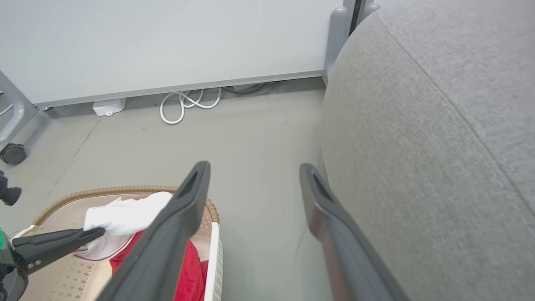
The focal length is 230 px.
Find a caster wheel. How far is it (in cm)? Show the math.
Location: (12, 155)
Edges: (5, 163), (22, 145)
Span in pixels = sqrt((22 - 5)^2 + (163 - 145)^2) = 25 px
Real span ≈ 6.8 cm
Depth = focal length * real span / span in pixels = 230 * 6.8 / 25 = 62.6 cm
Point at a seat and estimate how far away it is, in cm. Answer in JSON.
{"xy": [448, 155], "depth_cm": 14.5}
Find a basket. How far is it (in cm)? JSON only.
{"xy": [99, 192], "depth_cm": 36.4}
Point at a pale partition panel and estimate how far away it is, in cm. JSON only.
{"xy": [146, 39], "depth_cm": 58.1}
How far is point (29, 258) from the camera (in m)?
0.221
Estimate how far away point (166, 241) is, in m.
0.066
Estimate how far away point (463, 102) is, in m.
0.150
